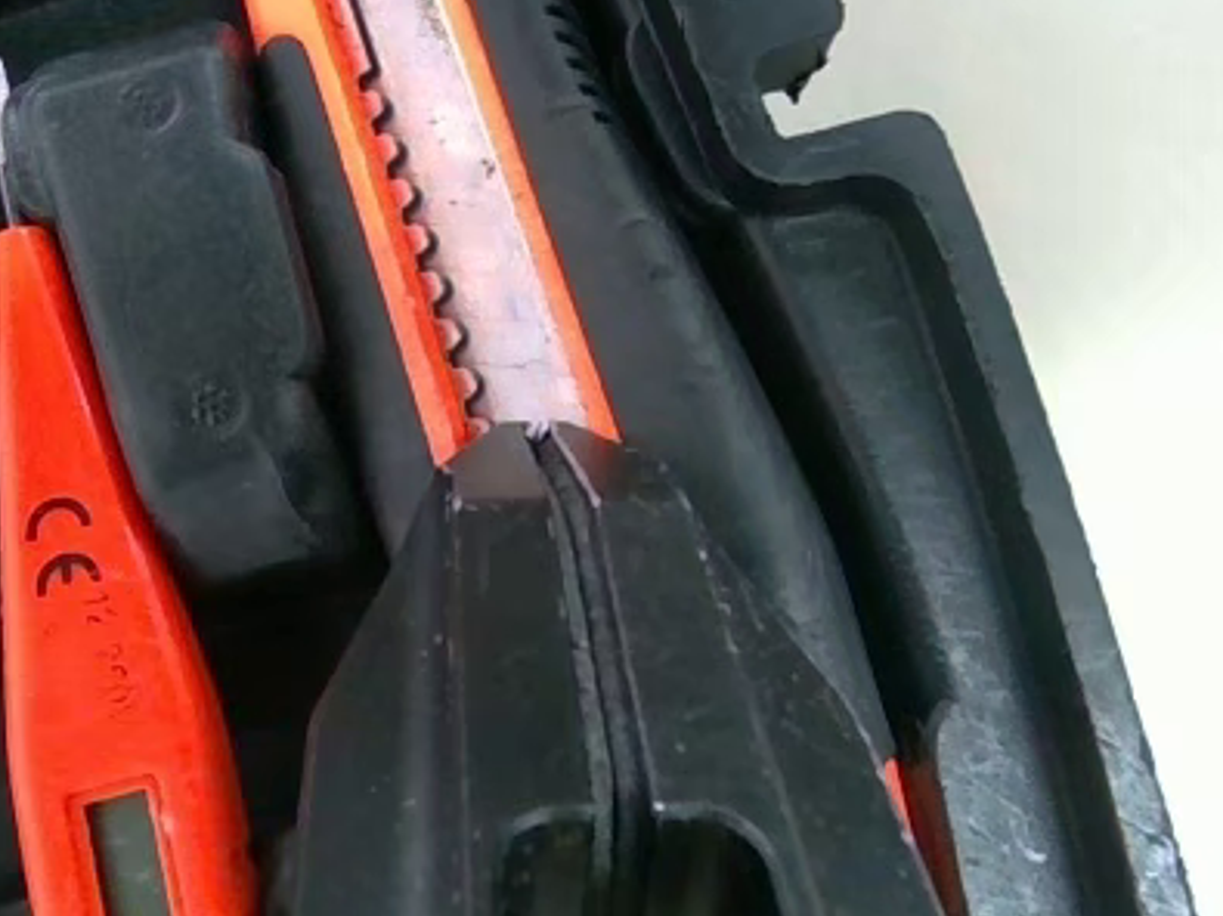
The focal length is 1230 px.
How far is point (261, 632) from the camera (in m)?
0.11
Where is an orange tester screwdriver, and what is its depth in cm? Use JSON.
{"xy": [119, 756], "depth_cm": 9.6}
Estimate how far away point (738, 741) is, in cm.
6.3
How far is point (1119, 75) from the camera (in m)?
0.12
